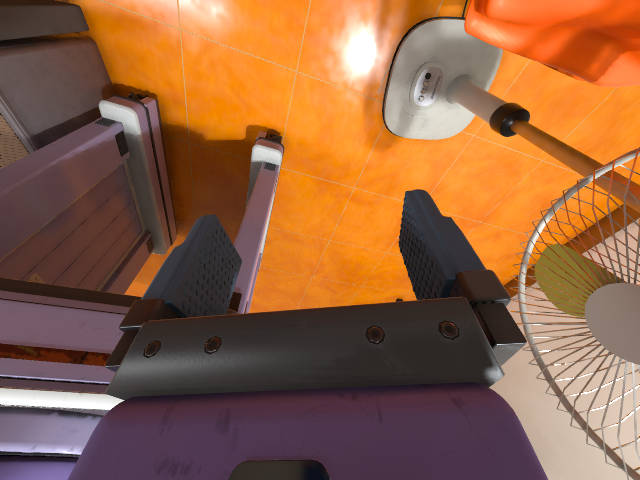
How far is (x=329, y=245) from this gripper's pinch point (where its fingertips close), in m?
1.326

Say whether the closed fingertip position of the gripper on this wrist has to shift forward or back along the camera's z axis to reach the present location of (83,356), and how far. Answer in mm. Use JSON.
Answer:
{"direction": "forward", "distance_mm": 177}

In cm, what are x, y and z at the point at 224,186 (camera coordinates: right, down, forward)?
(-46.7, -26.1, 116.1)

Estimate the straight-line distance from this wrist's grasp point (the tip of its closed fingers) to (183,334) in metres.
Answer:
0.079

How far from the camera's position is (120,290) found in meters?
0.956

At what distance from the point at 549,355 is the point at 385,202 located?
1.371 m

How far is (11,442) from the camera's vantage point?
261mm

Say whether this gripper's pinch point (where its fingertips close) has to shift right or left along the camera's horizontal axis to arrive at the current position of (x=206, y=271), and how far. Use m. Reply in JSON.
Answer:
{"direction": "left", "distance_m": 0.048}

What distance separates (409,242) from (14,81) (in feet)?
3.220

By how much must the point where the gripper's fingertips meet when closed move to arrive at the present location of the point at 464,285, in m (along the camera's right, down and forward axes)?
(0.048, 0.019, -0.059)

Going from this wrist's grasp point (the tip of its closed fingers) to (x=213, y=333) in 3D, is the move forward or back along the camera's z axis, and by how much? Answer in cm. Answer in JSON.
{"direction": "back", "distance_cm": 6.5}

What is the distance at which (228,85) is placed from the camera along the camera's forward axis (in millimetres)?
865

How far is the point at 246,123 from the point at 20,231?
0.723 metres

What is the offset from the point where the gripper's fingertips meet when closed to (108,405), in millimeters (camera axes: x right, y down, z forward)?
(-254, 207, 158)

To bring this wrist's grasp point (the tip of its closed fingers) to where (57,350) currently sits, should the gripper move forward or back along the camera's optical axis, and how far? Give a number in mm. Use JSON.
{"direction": "forward", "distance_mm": 174}

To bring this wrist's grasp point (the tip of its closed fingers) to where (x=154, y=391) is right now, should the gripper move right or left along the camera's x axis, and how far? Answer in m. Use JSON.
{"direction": "left", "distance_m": 0.036}

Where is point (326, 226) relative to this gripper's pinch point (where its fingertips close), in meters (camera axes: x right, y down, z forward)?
(0.041, -0.071, 1.215)

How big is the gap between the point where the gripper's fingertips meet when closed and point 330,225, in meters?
1.214

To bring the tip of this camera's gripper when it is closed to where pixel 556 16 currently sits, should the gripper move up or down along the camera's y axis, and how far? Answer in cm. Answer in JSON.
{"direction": "up", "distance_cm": 26.0}

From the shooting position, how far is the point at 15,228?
51.2 cm
